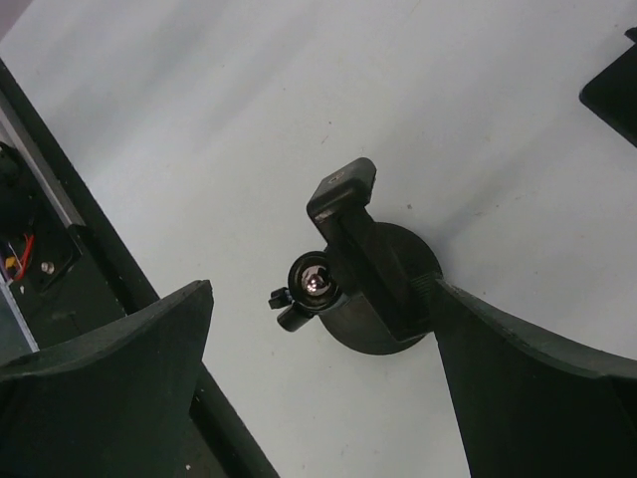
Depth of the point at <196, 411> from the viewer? 38.0 cm.
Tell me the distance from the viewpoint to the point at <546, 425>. 7.1 cm.
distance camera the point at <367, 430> 32.8 cm.
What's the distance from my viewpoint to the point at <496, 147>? 32.5 cm.
